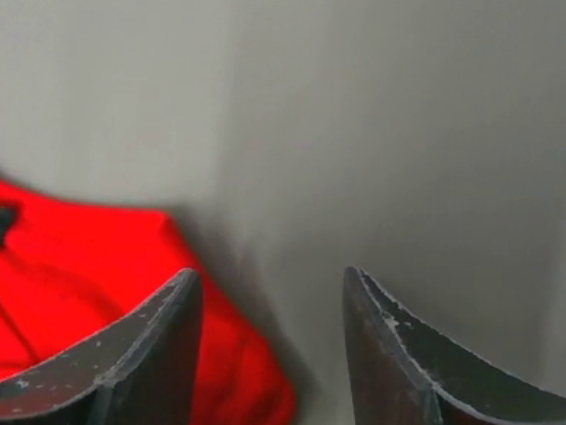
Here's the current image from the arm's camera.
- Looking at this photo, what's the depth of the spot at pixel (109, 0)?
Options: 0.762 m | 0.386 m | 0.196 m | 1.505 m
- 0.196 m
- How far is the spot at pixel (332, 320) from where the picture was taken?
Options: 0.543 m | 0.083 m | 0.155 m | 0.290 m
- 0.155 m
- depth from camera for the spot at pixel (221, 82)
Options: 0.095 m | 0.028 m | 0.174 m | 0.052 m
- 0.174 m
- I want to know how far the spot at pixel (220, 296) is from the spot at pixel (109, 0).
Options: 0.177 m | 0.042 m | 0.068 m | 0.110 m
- 0.110 m
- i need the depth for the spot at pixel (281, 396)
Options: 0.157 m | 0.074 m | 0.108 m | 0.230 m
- 0.157 m
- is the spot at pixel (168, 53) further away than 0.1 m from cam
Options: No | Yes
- Yes
